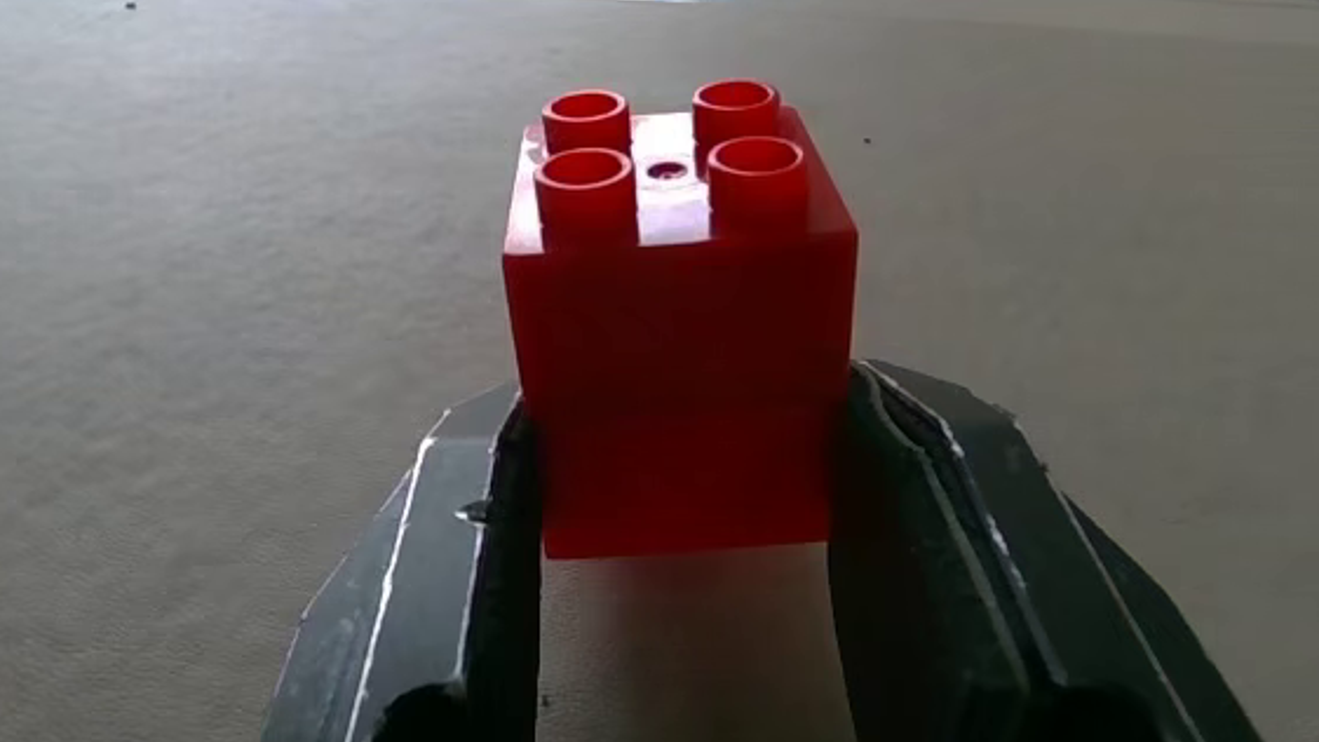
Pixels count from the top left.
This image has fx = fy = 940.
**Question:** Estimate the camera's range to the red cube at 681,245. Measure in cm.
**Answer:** About 7.9 cm.

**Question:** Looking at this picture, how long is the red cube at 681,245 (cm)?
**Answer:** I'd guess 4.5 cm.

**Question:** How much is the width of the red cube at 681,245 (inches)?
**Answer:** 1.2 in or so.

